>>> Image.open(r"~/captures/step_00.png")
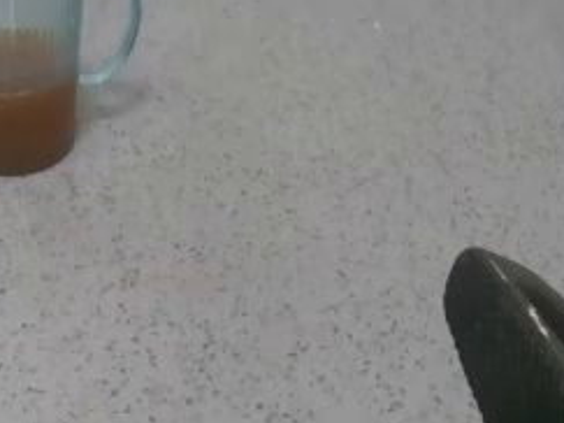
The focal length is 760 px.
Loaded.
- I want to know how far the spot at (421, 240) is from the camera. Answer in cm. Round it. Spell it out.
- forty-one centimetres
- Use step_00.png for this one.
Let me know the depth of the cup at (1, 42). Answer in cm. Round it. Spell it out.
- thirty-four centimetres
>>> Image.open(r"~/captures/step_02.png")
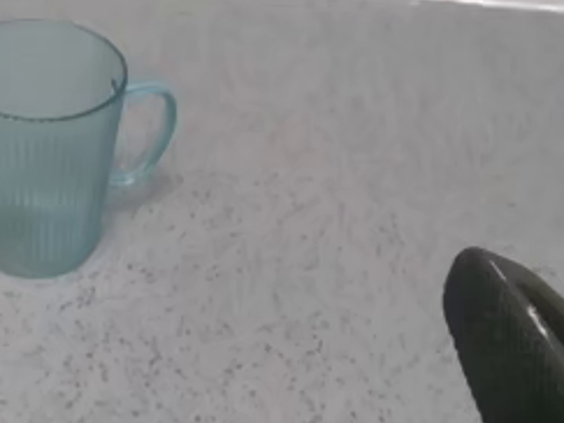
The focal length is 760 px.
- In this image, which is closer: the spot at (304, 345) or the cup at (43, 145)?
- the cup at (43, 145)
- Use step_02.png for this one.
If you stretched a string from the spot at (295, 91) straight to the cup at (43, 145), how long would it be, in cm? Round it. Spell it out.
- twenty-eight centimetres
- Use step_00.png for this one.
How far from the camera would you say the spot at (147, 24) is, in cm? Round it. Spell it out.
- fifty-five centimetres
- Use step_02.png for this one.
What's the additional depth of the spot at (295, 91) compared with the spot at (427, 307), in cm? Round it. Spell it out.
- thirteen centimetres
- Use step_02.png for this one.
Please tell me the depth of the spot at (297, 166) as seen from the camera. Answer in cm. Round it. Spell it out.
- fifty-one centimetres
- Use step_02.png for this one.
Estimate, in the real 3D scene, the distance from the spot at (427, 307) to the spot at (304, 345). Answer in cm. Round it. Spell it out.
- eight centimetres
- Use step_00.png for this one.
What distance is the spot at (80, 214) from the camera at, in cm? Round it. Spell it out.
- thirty-eight centimetres
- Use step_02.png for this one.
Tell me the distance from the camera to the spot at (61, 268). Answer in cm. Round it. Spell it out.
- thirty-nine centimetres
